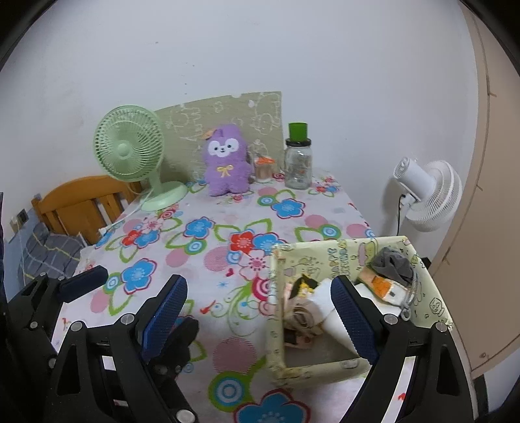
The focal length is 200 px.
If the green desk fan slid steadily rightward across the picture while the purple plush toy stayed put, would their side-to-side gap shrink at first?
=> Yes.
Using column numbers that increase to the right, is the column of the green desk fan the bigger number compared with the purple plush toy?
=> No.
